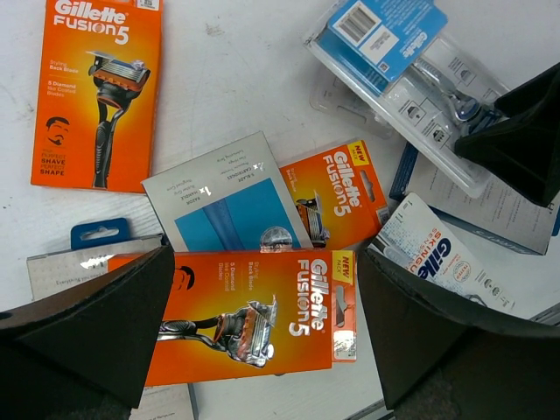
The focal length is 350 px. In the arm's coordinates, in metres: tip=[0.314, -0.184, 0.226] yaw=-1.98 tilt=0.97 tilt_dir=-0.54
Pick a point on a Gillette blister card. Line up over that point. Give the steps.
Gillette blister card: at (249, 314)
Going straight down, the gripper lands at: (240, 245)
Offset right in the image ≈ 0.007 m
Offset up in the image ≈ -0.055 m
Image right, in the arm's axes = (cos(yaw), sin(yaw)) = (cos(-1.98), sin(-1.98)) = (-0.398, -0.917)
Image up, in the arm's axes = (-sin(yaw), cos(yaw)) = (0.917, -0.398)
Move = offset right * image right + offset up * image up = 0.007 * (-0.398, -0.917) + (-0.055) * (0.917, -0.398) = (-0.053, 0.015) m
Target = tip + move = (0.314, -0.184) + (-0.053, 0.015) = (0.261, -0.169) m
Distance to move = sqrt((-0.053)^2 + 0.015^2) = 0.055 m
Already lined up (within 0.02 m)? 0.055 >= 0.02, so no
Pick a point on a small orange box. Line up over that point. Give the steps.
Small orange box: at (101, 44)
Going straight down, the gripper lands at: (240, 245)
Offset right in the image ≈ -0.129 m
Offset up in the image ≈ 0.182 m
Image right, in the arm's axes = (cos(yaw), sin(yaw)) = (cos(-1.98), sin(-1.98)) = (-0.398, -0.917)
Image up, in the arm's axes = (-sin(yaw), cos(yaw)) = (0.917, -0.398)
Move = offset right * image right + offset up * image up = -0.129 * (-0.398, -0.917) + 0.182 * (0.917, -0.398) = (0.218, 0.046) m
Target = tip + move = (0.314, -0.184) + (0.218, 0.046) = (0.532, -0.138) m
Distance to move = sqrt(0.218^2 + 0.046^2) = 0.223 m
Already lined up (within 0.02 m)? 0.223 >= 0.02, so no
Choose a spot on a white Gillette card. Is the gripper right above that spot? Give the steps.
White Gillette card: at (415, 240)
Going straight down, the gripper lands at: (240, 245)
Offset right in the image ≈ 0.183 m
Offset up in the image ≈ 0.006 m
Image right, in the arm's axes = (cos(yaw), sin(yaw)) = (cos(-1.98), sin(-1.98)) = (-0.398, -0.917)
Image up, in the arm's axes = (-sin(yaw), cos(yaw)) = (0.917, -0.398)
Move = offset right * image right + offset up * image up = 0.183 * (-0.398, -0.917) + 0.006 * (0.917, -0.398) = (-0.067, -0.170) m
Target = tip + move = (0.314, -0.184) + (-0.067, -0.170) = (0.247, -0.354) m
Distance to move = sqrt((-0.067)^2 + (-0.170)^2) = 0.183 m
Lined up (within 0.02 m)? 0.183 >= 0.02, so no
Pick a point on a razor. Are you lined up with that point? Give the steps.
Razor: at (119, 80)
Going straight down, the gripper lands at: (240, 245)
Offset right in the image ≈ -0.111 m
Offset up in the image ≈ 0.149 m
Image right, in the arm's axes = (cos(yaw), sin(yaw)) = (cos(-1.98), sin(-1.98)) = (-0.398, -0.917)
Image up, in the arm's axes = (-sin(yaw), cos(yaw)) = (0.917, -0.398)
Move = offset right * image right + offset up * image up = -0.111 * (-0.398, -0.917) + 0.149 * (0.917, -0.398) = (0.181, 0.042) m
Target = tip + move = (0.314, -0.184) + (0.181, 0.042) = (0.495, -0.142) m
Distance to move = sqrt(0.181^2 + 0.042^2) = 0.186 m
Lined up (within 0.02 m)? 0.186 >= 0.02, so no
